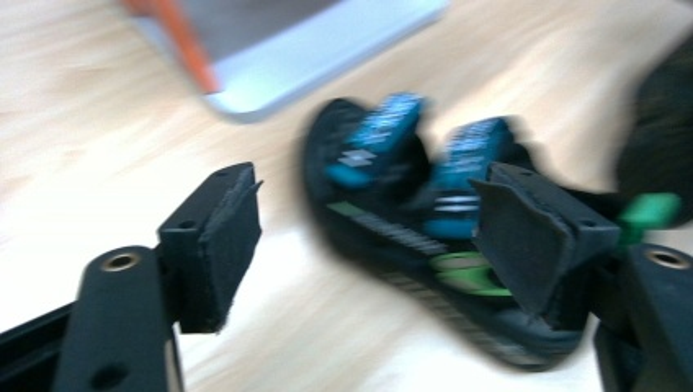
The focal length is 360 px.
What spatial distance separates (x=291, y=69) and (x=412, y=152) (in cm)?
13.5

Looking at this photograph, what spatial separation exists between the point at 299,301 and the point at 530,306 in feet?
0.43

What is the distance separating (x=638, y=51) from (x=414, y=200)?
0.34 meters

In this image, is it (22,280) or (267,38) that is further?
(267,38)

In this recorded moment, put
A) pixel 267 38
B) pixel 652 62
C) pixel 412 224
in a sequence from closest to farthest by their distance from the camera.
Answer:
pixel 412 224 < pixel 267 38 < pixel 652 62

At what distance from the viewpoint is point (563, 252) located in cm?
7.3

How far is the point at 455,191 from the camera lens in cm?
14.6

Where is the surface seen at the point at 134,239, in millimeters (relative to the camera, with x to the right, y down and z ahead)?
(-119, 25, 199)

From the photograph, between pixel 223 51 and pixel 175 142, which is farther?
pixel 223 51

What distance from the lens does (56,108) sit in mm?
240

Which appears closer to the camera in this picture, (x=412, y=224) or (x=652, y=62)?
(x=412, y=224)

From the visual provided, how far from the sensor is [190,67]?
236mm

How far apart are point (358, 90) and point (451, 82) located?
81 mm

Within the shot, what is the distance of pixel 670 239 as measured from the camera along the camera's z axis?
0.775 ft

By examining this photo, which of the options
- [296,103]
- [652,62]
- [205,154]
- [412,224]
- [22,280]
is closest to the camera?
[412,224]

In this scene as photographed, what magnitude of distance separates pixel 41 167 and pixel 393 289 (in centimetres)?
22.6

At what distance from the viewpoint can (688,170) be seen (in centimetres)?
20.6

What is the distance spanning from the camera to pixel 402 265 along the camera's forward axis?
0.18 m

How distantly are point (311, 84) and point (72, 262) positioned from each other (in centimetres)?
18.8

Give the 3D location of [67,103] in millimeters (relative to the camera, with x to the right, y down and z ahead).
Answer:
(-192, -64, 243)

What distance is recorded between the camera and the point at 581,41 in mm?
348

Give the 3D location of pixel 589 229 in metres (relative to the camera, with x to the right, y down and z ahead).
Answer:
(0.049, 0.007, 0.070)

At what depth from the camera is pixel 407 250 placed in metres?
0.17
